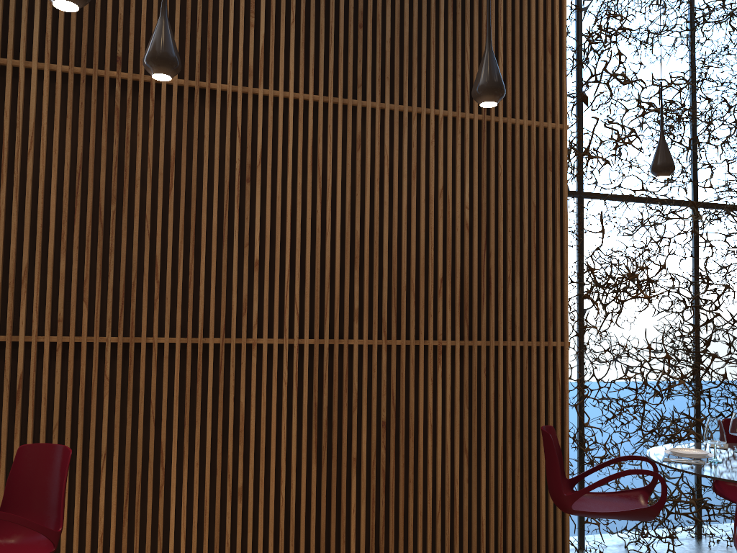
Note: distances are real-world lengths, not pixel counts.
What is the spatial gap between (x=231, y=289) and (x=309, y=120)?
145 centimetres

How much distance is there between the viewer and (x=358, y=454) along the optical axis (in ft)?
16.5

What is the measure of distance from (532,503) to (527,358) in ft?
4.01

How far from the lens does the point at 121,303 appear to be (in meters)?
4.54

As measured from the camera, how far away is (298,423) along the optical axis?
16.1 ft

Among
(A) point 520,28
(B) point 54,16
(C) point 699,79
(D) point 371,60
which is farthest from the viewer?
(C) point 699,79

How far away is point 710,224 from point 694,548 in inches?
124

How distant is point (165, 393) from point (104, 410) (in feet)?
1.38

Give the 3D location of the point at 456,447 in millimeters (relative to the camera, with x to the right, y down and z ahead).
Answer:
(717, 1251, 5190)

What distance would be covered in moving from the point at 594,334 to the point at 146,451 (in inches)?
163

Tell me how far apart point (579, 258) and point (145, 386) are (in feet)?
13.1

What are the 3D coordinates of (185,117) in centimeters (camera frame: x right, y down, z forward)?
(-136, -131, 474)

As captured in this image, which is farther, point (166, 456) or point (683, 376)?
point (683, 376)

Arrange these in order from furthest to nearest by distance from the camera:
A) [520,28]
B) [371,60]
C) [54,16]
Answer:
[520,28] → [371,60] → [54,16]

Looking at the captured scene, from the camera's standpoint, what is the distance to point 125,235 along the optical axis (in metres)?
4.58

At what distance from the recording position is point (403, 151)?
17.1ft

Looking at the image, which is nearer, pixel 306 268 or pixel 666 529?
pixel 306 268

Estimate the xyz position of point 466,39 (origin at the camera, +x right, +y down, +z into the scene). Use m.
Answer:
(0.84, -2.16, 5.42)

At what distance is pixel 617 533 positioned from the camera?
6097 millimetres

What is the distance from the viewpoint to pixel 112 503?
14.6 ft

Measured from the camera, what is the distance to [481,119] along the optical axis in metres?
5.43

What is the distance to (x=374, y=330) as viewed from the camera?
505cm

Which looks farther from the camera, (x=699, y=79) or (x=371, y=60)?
(x=699, y=79)
